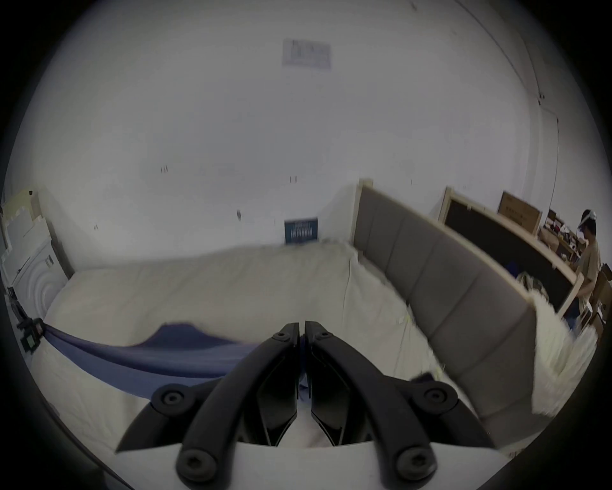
Measured from the camera, the closer of the spot at pixel <422, 297> and the spot at pixel <173, 145> is the spot at pixel <422, 297>.
A straight line from the spot at pixel <400, 289> to the spot at pixel <287, 191> would be 64.4 centimeters long.
The range from the camera to the spot at pixel <258, 209> is 84.4 centimeters.
